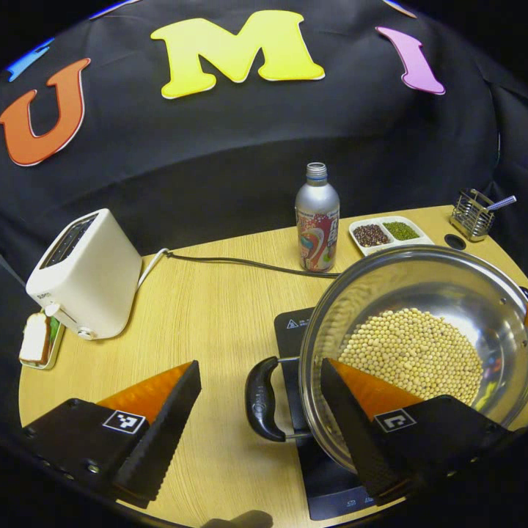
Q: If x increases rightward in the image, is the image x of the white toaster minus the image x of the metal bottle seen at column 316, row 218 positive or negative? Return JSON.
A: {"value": "negative"}
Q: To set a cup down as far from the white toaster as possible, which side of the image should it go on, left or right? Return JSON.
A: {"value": "right"}
